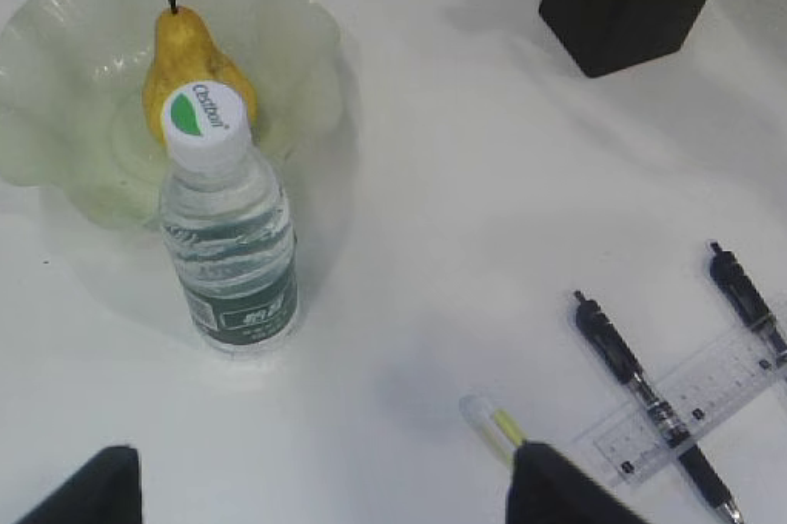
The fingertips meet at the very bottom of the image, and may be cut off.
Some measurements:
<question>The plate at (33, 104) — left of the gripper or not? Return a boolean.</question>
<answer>True</answer>
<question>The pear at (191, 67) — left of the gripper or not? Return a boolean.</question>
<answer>True</answer>
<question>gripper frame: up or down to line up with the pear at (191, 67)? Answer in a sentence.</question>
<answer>You'd move up.</answer>
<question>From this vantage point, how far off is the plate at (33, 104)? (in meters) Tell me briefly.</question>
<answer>0.467 meters, roughly.</answer>
